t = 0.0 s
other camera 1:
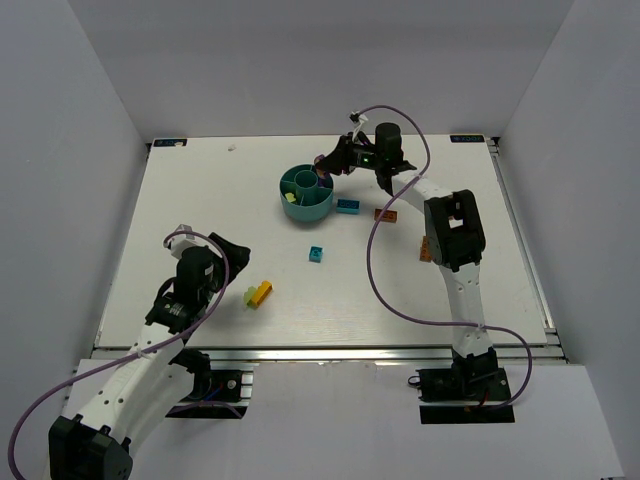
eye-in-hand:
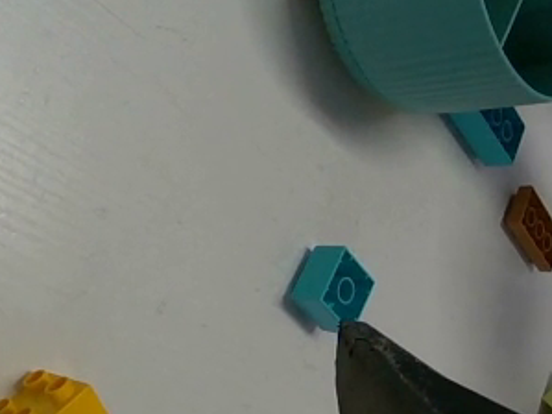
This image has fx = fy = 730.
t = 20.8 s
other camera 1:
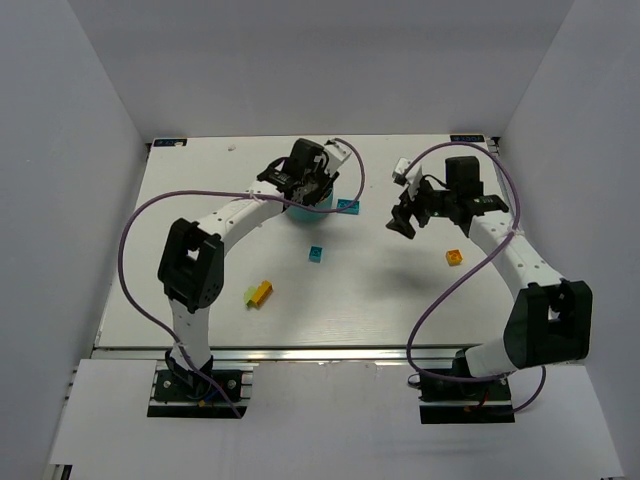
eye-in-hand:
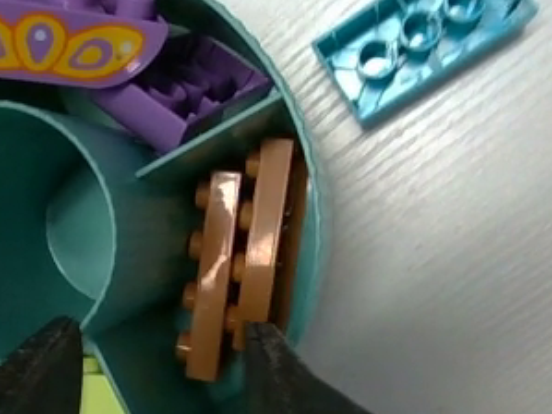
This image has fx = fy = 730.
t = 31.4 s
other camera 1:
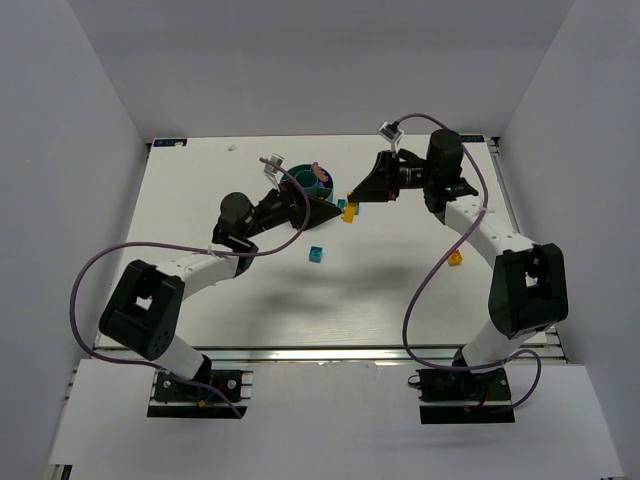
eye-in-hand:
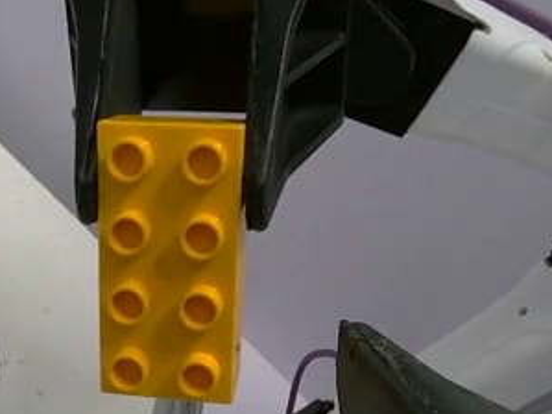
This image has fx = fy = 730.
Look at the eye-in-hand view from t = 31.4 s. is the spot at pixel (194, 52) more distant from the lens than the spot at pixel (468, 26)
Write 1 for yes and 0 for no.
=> 0
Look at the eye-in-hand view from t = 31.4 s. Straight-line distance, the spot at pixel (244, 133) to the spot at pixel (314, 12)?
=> 6.2 centimeters.
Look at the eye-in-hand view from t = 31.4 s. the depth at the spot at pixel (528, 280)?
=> 48.0 centimeters.
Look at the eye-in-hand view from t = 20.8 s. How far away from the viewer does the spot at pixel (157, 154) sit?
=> 20.1 centimeters.
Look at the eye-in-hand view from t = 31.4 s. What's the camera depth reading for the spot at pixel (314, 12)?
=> 20.7 centimeters.
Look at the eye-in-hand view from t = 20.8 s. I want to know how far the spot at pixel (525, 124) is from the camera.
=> 26.1 centimeters.
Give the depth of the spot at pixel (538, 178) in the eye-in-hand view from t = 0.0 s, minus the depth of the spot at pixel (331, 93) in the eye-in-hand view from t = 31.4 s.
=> 34.5 centimeters.
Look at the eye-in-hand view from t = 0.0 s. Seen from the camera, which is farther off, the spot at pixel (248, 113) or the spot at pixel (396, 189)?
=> The spot at pixel (396, 189).
